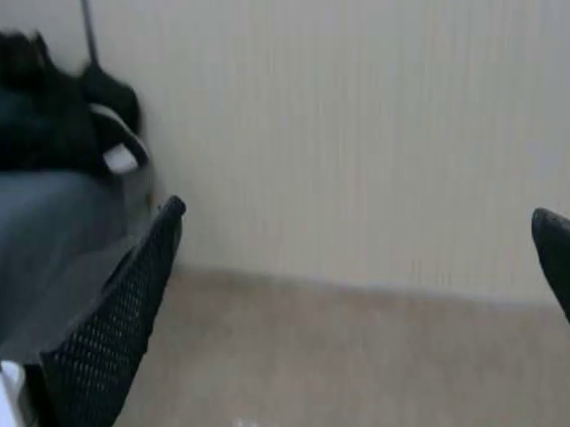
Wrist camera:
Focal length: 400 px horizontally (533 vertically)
what is distance of the surface at (x=176, y=185) to the camera
Give it in cm. Leave out the unit.
111.0
Of the surface at (x=449, y=357) and the surface at (x=131, y=175), which is a longer way from the camera?
surface at (x=131, y=175)
What distance separates the surface at (x=174, y=152) from the camera in cm? Leave out the unit.
108.5
